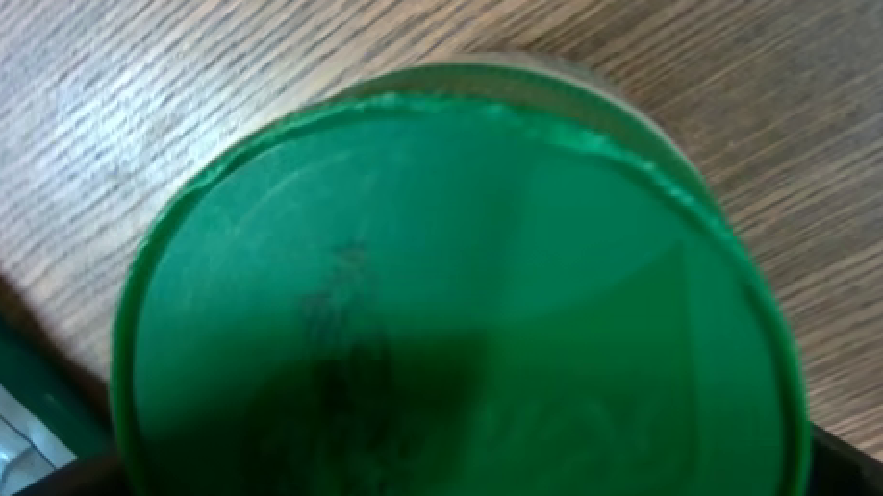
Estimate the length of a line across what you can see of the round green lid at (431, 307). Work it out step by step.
Real size ~ 7.0 cm
Edge pixels: (118, 307), (778, 307)
Apparent size = 778 - 118 = 660 px
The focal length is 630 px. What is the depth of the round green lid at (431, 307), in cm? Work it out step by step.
Depth = focal length * real size / apparent size = 630 * 7.0 / 660 = 6.7 cm
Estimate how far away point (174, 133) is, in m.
0.14
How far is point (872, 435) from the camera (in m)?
0.14
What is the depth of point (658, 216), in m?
0.06
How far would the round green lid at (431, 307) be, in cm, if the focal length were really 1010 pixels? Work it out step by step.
Depth = focal length * real size / apparent size = 1010 * 7.0 / 660 = 10.7 cm
